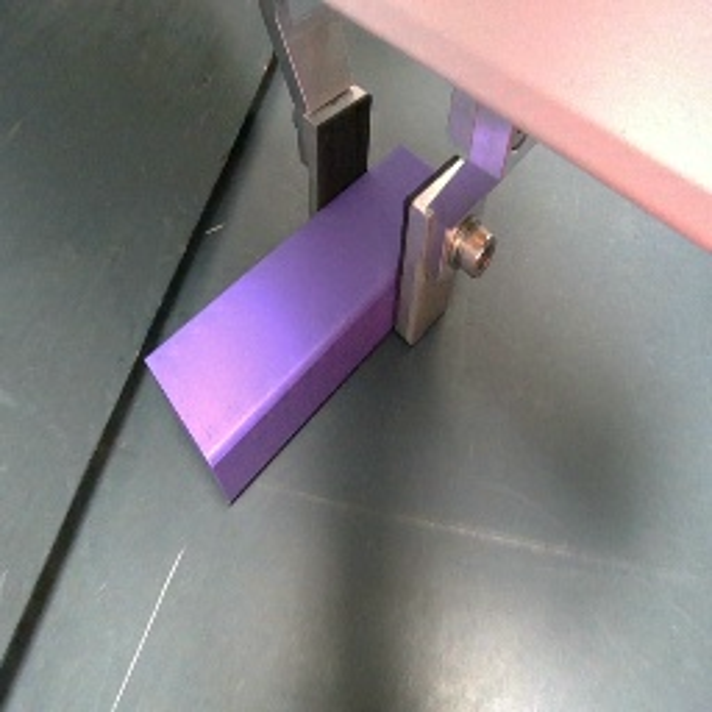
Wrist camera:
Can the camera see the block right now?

Yes

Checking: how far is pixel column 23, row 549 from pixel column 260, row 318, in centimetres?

~7.6 centimetres

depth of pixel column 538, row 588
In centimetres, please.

~10.9 centimetres

